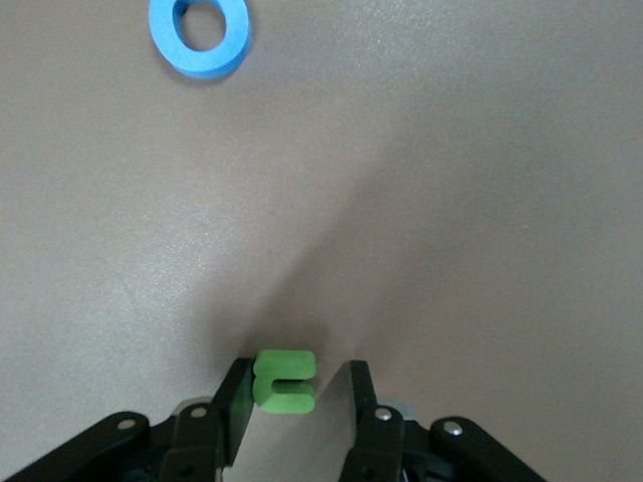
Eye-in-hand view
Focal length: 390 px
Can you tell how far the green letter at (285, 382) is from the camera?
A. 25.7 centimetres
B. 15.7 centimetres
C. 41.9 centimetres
B
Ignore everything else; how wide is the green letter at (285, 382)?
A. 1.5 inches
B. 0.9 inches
B
